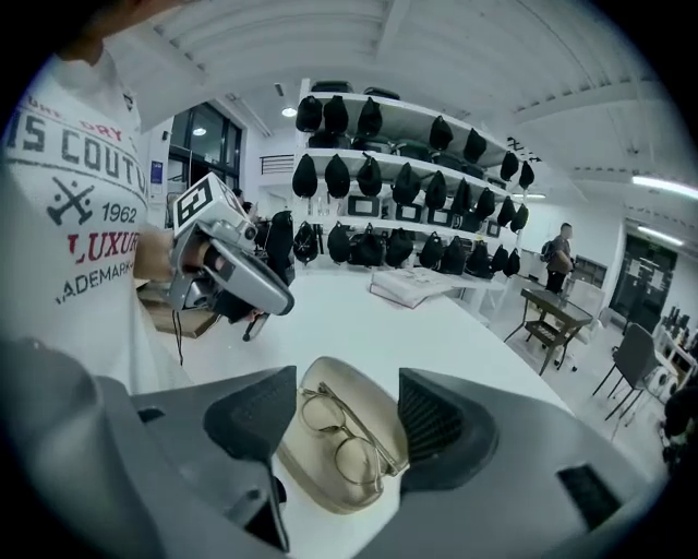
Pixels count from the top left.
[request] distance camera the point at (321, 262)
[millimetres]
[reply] 1204
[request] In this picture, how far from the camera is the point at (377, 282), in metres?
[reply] 0.549
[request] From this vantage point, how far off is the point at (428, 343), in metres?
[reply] 0.339
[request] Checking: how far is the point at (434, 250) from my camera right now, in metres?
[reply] 1.019
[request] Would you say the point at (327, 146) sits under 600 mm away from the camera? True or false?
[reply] False.
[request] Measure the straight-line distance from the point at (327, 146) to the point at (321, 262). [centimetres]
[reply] 81.1
